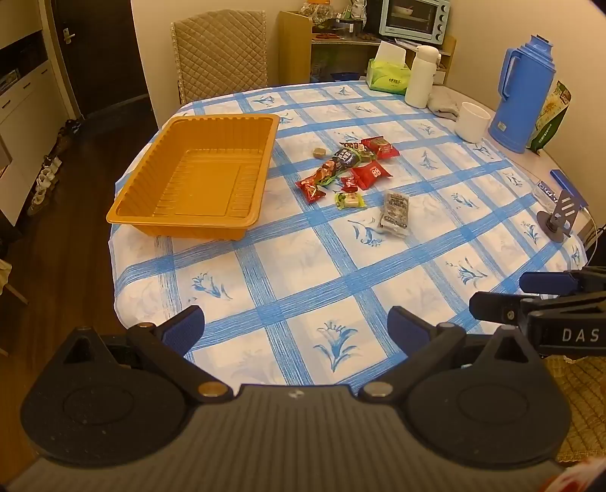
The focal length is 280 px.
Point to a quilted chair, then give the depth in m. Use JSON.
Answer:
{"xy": [219, 52], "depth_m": 1.026}

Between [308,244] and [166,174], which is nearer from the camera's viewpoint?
[308,244]

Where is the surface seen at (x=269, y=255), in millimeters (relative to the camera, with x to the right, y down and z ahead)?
(-34, 21, 363)

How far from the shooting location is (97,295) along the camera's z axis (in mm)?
1081

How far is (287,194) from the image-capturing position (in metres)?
0.433

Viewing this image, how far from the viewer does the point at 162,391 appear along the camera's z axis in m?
0.054

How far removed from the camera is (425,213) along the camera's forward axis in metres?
0.418

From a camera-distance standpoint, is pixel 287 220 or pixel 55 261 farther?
pixel 55 261

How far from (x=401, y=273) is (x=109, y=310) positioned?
4.030ft

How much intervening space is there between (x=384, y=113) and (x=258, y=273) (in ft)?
1.725

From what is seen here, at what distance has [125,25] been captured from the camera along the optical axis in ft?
5.634

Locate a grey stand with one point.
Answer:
(559, 219)

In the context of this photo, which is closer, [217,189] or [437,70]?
[217,189]

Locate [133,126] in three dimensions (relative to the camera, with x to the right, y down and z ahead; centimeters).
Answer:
(-141.1, -98.5, 201.6)

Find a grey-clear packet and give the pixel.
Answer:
[395, 213]

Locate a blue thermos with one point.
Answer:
(524, 94)

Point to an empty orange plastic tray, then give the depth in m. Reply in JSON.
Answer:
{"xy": [249, 125], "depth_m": 0.474}

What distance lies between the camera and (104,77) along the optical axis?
2051mm

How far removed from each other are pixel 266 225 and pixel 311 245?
0.230 feet

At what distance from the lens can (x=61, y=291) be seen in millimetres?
1067

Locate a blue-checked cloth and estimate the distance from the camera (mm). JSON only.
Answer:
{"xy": [341, 265], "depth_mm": 357}

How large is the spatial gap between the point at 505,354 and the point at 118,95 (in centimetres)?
333.3

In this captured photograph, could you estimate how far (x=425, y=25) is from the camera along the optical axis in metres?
1.074
